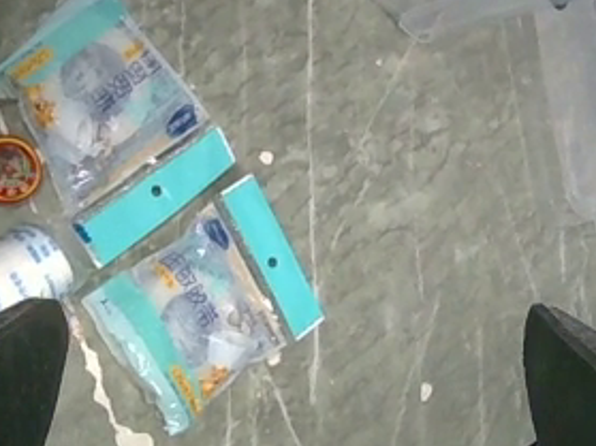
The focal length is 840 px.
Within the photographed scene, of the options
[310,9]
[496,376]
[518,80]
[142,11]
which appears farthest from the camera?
[518,80]

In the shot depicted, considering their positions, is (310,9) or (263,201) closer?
(263,201)

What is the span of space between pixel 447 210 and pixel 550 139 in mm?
114

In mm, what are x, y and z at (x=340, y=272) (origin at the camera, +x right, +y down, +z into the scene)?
(22, 25, 424)

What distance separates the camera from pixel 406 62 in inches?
18.50

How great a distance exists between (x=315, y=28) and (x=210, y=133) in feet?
0.324

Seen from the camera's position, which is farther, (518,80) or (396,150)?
(518,80)

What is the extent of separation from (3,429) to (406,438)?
1.142 feet

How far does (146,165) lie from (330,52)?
0.132m

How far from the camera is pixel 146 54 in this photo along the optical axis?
0.347 metres

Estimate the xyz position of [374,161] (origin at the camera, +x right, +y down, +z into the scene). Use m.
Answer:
(0.041, -0.033, 0.447)

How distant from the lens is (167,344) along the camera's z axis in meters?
0.342

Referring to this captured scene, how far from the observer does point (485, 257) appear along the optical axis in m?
0.499

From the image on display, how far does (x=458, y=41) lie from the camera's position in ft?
1.645

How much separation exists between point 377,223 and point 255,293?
0.309 feet

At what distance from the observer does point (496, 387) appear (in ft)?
1.623

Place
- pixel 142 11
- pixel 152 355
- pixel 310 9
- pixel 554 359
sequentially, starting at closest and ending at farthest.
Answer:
pixel 554 359 → pixel 152 355 → pixel 142 11 → pixel 310 9

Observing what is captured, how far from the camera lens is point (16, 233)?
0.297m

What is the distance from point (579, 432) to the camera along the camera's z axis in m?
0.114

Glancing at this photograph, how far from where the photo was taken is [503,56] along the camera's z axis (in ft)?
1.732

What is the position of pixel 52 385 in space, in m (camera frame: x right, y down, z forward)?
(-0.042, 0.028, 0.145)

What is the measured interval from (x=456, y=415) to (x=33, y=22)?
303mm
